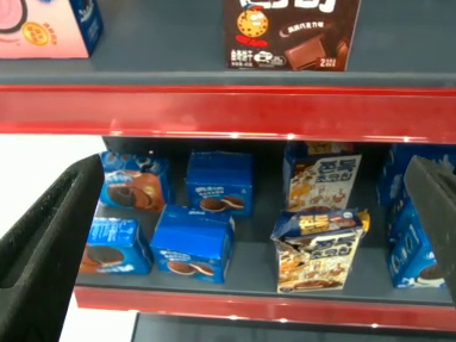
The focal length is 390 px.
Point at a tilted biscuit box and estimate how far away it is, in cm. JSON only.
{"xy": [320, 252], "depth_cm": 50.7}
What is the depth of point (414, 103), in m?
0.232
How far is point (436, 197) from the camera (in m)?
0.109
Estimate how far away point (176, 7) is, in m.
0.323
